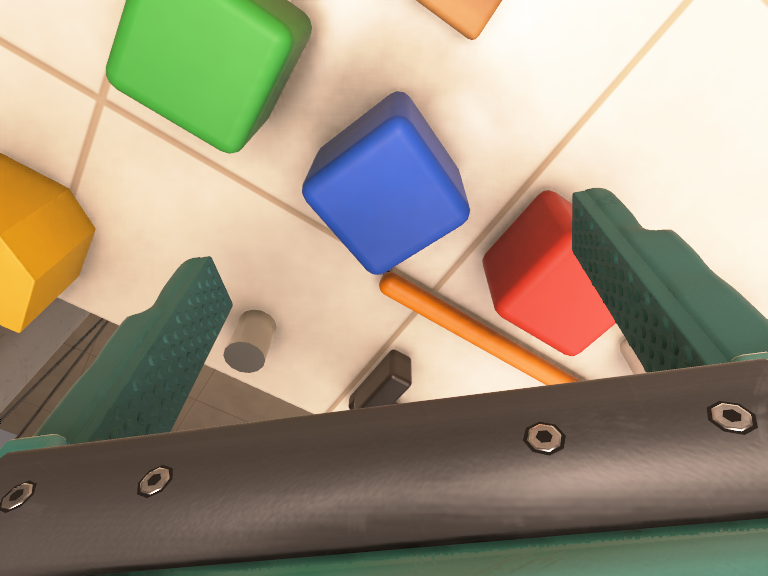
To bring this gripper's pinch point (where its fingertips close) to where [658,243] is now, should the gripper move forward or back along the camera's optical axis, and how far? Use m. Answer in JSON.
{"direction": "back", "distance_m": 0.045}

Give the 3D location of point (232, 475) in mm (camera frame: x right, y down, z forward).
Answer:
(-20, 24, 62)

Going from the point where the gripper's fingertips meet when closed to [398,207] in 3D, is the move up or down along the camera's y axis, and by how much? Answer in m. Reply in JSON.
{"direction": "up", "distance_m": 0.019}

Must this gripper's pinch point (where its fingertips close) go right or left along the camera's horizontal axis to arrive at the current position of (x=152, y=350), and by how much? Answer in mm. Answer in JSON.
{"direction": "left", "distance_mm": 58}

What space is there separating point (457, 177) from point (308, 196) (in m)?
0.062

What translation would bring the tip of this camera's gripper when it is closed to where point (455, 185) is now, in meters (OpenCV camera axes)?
(0.025, -0.028, 0.030)

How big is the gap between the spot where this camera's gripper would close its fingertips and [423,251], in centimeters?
9.9

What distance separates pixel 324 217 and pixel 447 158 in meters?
0.059

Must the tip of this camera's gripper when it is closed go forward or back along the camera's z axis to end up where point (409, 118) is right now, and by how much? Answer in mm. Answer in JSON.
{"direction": "forward", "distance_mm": 19}

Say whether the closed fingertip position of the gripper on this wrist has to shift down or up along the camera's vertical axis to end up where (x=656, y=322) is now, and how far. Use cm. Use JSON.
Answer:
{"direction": "down", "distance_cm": 1.8}

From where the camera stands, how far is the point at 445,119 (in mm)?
212

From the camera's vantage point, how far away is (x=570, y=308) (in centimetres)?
20.5

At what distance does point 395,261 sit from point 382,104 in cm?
6.3

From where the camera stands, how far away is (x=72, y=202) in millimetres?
236

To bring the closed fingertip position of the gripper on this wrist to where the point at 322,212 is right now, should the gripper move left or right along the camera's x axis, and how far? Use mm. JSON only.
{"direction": "left", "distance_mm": 25}

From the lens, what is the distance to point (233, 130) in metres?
0.168

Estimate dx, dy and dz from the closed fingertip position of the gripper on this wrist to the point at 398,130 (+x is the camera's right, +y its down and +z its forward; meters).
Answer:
(0.003, -0.043, 0.015)

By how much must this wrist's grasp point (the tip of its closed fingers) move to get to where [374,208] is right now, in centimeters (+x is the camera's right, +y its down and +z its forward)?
(-0.5, -1.9, 3.0)

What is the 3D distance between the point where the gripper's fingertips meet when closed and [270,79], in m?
0.070

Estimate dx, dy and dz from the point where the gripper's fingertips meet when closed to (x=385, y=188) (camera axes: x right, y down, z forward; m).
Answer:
(-0.001, -0.026, 0.026)
